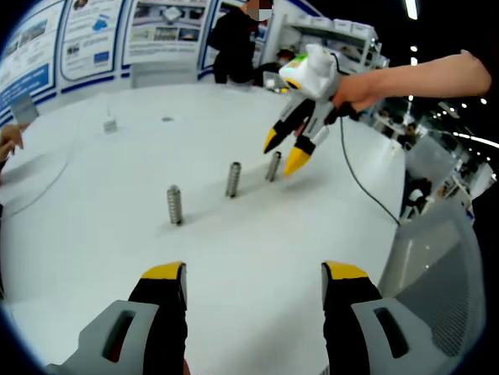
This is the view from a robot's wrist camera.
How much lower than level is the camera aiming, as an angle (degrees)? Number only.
39

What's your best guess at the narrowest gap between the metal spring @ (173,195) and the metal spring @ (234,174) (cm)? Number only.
7.8

